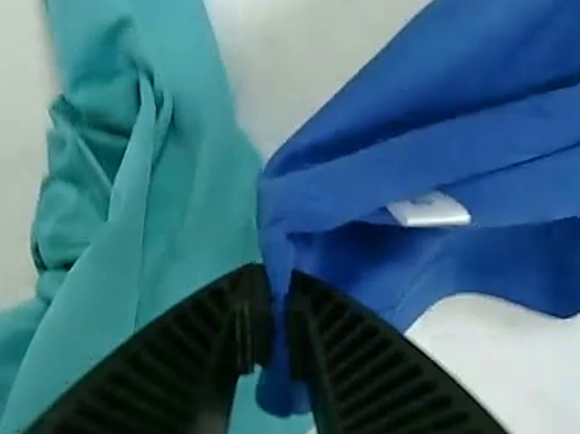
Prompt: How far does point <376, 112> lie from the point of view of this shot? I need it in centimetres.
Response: 15.1

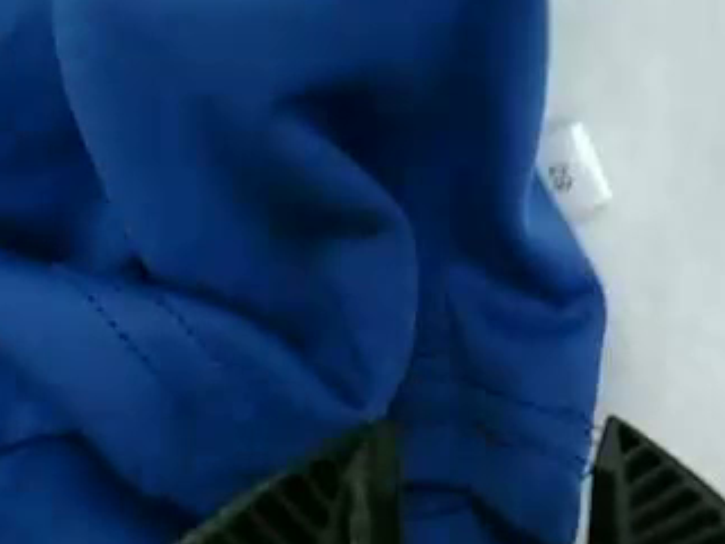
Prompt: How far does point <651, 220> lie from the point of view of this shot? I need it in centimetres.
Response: 15.5

